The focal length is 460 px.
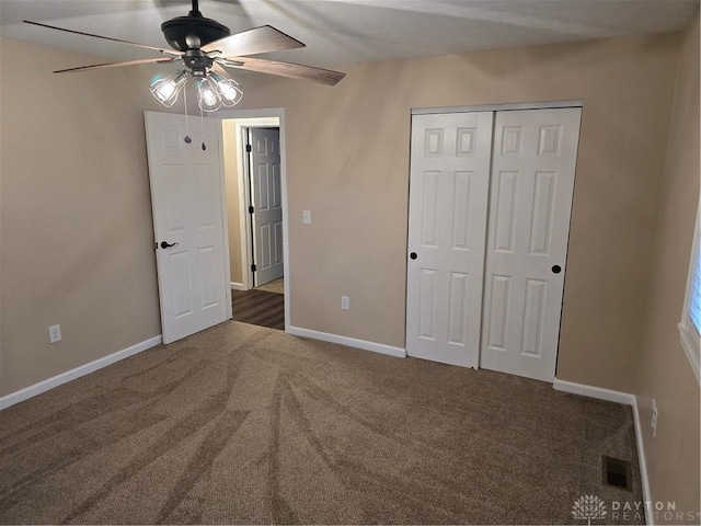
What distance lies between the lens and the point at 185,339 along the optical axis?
423 centimetres

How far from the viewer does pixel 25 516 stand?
6.93ft

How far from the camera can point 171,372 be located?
358 centimetres

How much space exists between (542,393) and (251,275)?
12.7 ft

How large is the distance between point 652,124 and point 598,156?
327 millimetres

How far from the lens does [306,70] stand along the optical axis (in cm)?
201

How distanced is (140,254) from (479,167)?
285 centimetres

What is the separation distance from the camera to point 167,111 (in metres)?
4.01

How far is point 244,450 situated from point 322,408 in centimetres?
63

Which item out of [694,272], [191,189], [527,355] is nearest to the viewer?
[694,272]

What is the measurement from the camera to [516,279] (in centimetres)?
339

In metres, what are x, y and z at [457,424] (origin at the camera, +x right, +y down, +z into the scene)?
(0.67, 1.01, 2.87)

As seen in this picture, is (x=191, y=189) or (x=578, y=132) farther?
(x=191, y=189)

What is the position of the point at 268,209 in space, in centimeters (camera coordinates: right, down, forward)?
(-108, -70, 605)

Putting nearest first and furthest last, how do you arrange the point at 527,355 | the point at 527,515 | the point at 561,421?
1. the point at 527,515
2. the point at 561,421
3. the point at 527,355

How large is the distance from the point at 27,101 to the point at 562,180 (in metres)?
3.57

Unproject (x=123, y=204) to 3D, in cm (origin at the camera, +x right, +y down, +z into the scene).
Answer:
(-184, -47, 370)

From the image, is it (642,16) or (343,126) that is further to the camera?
(343,126)

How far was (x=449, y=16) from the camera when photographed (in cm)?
242

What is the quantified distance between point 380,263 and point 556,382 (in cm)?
160

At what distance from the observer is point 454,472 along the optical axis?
95.4 inches

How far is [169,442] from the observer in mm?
2670

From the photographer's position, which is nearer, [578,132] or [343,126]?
[578,132]
